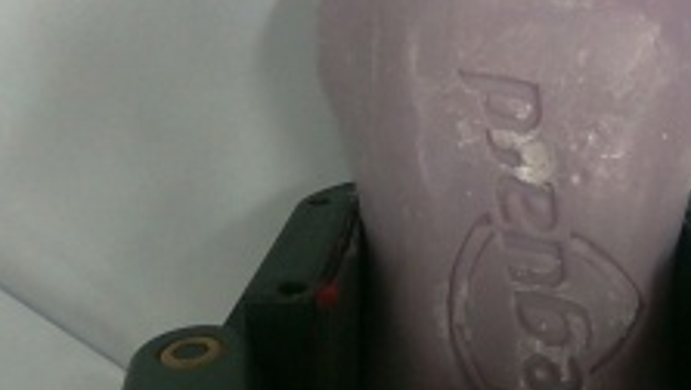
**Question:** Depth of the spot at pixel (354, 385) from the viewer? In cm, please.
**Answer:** About 8.3 centimeters from the camera.

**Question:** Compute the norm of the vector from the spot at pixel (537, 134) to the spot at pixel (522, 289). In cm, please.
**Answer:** About 1.8 centimeters apart.

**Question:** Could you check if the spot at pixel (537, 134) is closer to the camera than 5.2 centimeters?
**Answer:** no

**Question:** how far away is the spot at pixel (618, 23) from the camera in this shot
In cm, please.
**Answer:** Its depth is about 7.2 centimeters.

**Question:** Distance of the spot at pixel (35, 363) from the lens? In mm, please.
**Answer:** The spot at pixel (35, 363) sits about 120 millimeters away.

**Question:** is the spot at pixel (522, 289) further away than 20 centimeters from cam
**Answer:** no

